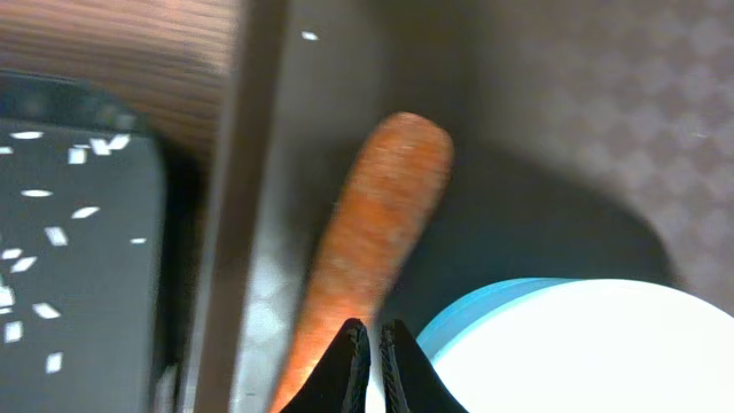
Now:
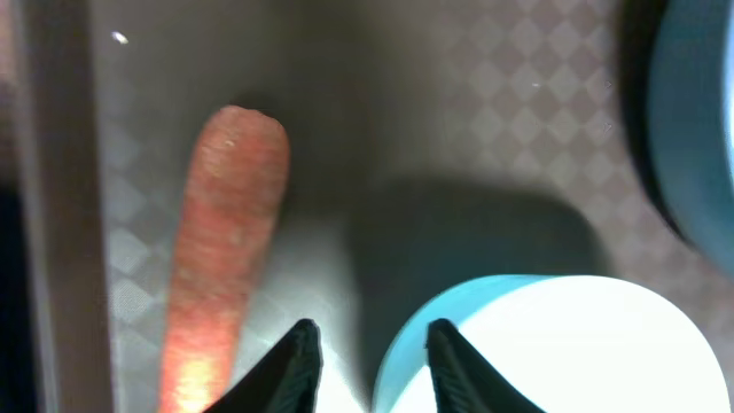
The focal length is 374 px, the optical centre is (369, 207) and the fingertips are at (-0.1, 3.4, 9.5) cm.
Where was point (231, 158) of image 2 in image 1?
[405, 161]
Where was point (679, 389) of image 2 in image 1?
out of view
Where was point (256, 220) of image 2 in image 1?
[413, 224]
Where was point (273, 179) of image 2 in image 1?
[436, 187]
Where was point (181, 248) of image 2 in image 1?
[342, 238]
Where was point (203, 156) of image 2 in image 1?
[379, 156]
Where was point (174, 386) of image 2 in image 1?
[305, 365]
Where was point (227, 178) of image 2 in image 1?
[398, 179]
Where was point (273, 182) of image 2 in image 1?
[435, 190]
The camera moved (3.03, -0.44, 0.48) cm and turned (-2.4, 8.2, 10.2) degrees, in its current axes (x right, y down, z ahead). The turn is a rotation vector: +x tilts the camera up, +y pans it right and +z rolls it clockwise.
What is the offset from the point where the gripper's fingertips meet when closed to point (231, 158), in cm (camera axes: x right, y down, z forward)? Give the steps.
Match in image 1: (405, 161)
Lens distortion: small
Corrected for the turn = (405, 161) rotated by (2.4, -8.2, -10.2) degrees = (342, 144)
Shift in x = 342 - 231 = 111 px
Pixels from centre = 342 - 369 = -27 px
Depth = (focal length · move right - pixels from centre · move ahead) / shift = (374 · 3.03 - (-27) · 0.48) / 111 = (1133.22 - (-12.96)) / 111 = 1146.18 / 111 = 10.3 cm
Right of the camera = (x - centre x) · depth / focal length = (231 - 369) · 10.3 / 374 = -3.8 cm
Down from the camera = (y - centre y) · depth / focal length = (158 - 207) · 10.3 / 374 = -1.3 cm
Offset = (right, down, depth) - fingertips = (-3.8, -1.3, 10.3) - (-0.1, 3.4, 9.5) = (-3.7, -4.7, 0.8) cm
Between the fingers? no
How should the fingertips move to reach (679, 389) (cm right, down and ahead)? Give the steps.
Match in image 1: out of view, so can't triangulate
Estimated depth ≈ 12.0 cm
Right of the camera ≈ 10.1 cm
Down from the camera ≈ 5.9 cm
Offset = (right, down, depth) - fingertips = (10.1, 5.9, 12.0) - (-0.1, 3.4, 9.5) = (10.2, 2.5, 2.5) cm
Between the fingers? no
